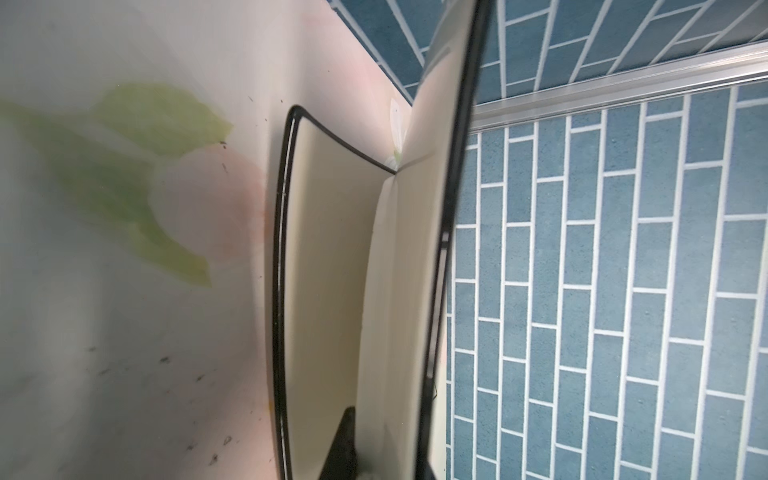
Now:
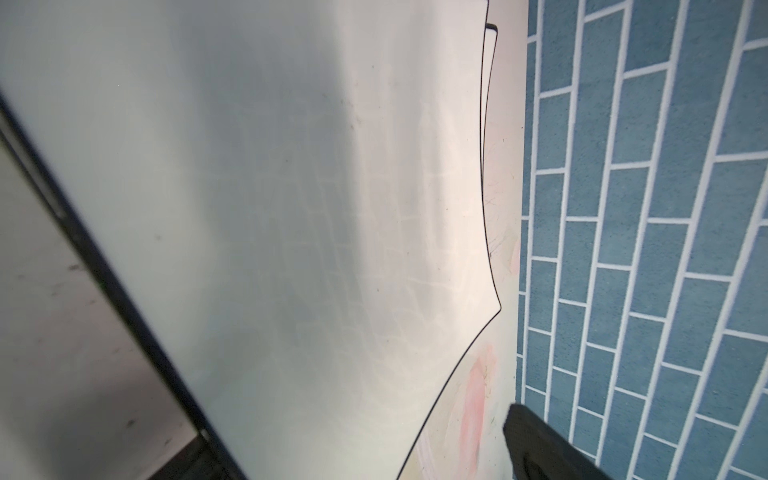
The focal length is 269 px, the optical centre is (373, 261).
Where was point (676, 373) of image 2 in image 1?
[565, 452]
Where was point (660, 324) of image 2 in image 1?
[550, 409]
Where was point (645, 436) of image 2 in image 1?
out of view
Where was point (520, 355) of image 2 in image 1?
[448, 446]
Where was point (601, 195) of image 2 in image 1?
[501, 302]
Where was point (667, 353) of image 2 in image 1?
[556, 432]
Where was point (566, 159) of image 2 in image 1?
[476, 273]
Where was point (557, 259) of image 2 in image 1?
[474, 352]
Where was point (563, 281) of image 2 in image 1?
[479, 371]
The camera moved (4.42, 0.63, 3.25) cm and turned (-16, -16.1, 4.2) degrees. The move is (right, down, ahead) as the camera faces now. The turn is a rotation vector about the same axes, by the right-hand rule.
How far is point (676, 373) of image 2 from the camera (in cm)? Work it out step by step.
Match in image 1: (565, 452)
Lens distortion: small, but non-square pixels can throw off triangulation
Estimated depth ≈ 36.2 cm
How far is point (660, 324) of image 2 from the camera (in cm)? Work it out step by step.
Match in image 1: (550, 409)
Lens distortion: small, but non-square pixels can throw off triangulation
Estimated depth ≈ 35.5 cm
